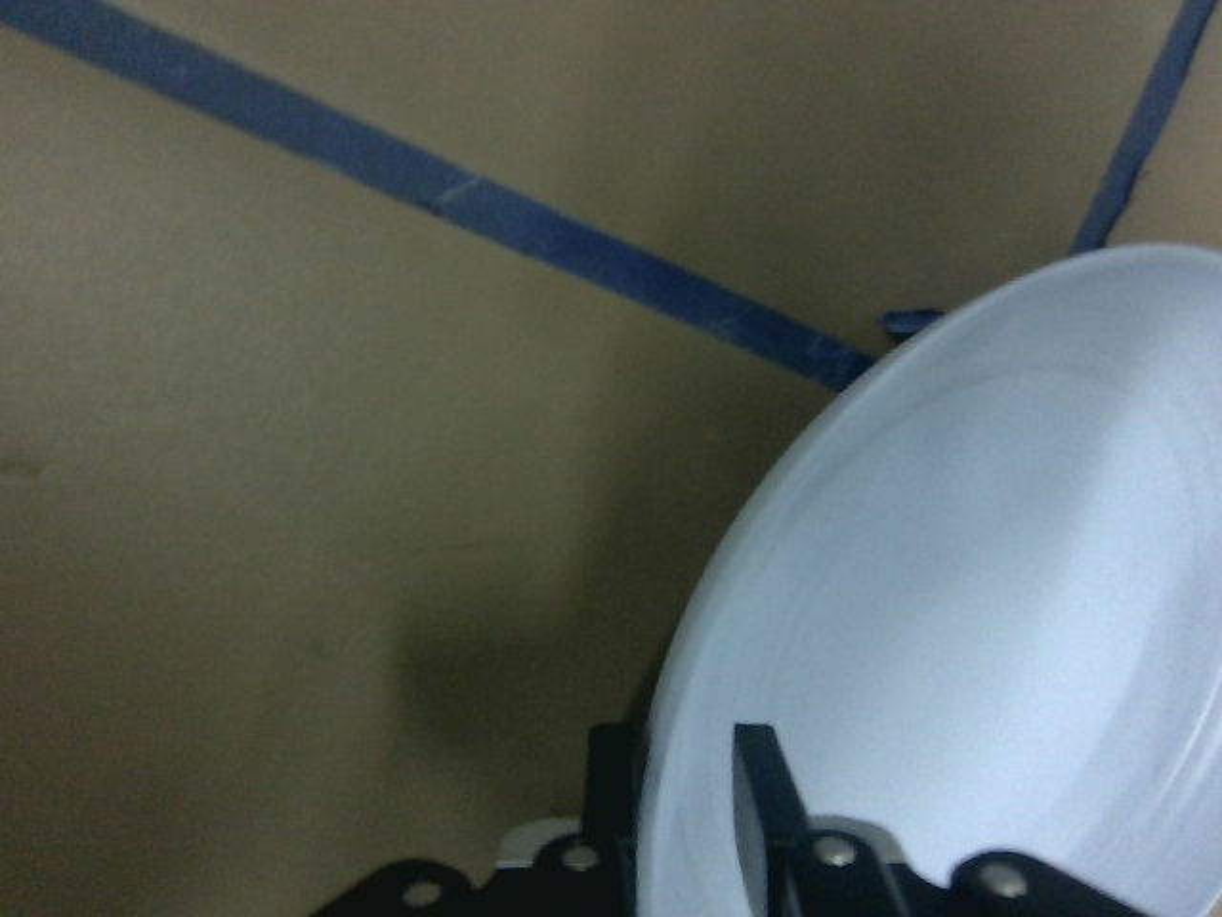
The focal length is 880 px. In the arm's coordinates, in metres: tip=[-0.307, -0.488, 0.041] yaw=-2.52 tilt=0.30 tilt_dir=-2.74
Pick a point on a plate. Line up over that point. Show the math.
Plate: at (961, 600)
Spot straight below the gripper: (629, 703)
Error right in the picture ≈ 0.074 m
Error up in the picture ≈ 0.019 m
Picture right, in the arm's axes = (cos(yaw), sin(yaw)) = (cos(-2.52), sin(-2.52)) = (-0.813, -0.582)
Picture up, in the arm's axes = (-sin(yaw), cos(yaw)) = (0.582, -0.813)
Move = error right * picture right + error up * picture up = 0.074 * (-0.813, -0.582) + 0.019 * (0.582, -0.813) = (-0.049, -0.059) m
Goal = tip + move = (-0.307, -0.488) + (-0.049, -0.059) = (-0.356, -0.547) m
Distance to move = sqrt((-0.049)^2 + (-0.059)^2) = 0.077 m
Already lined up (within 0.02 m)? 0.077 >= 0.02, so no
